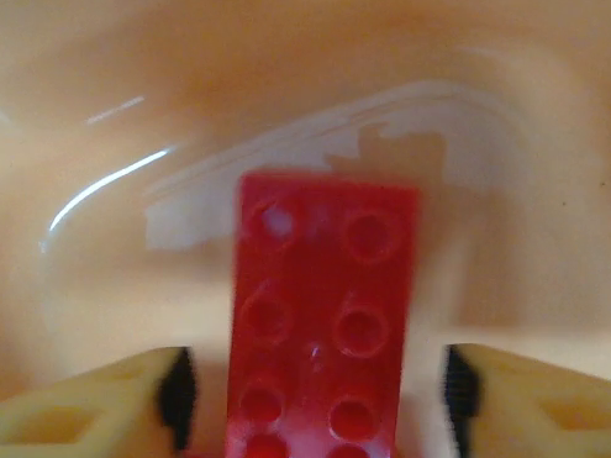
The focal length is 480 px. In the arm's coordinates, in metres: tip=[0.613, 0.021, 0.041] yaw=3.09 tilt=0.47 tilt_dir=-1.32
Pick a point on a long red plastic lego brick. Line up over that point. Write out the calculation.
Long red plastic lego brick: pixel (324, 310)
Spot straight below the gripper: (320, 368)
Offset right in the image: about 0.001 m
Offset up in the image: about 0.012 m
Image right, in the arm's axes = (cos(yaw), sin(yaw)) = (cos(3.09), sin(3.09)) = (-0.999, 0.052)
Image up, in the arm's axes = (-sin(yaw), cos(yaw)) = (-0.052, -0.999)
Move = offset right * image right + offset up * image up = 0.001 * (-0.999, 0.052) + 0.012 * (-0.052, -0.999) = (-0.002, -0.012) m
New position = tip + move = (0.613, 0.021) + (-0.002, -0.012) = (0.611, 0.009) m
Length of the move = sqrt((-0.002)^2 + (-0.012)^2) = 0.012 m
Lined up already (within 0.02 m)? 0.012 < 0.02, so yes
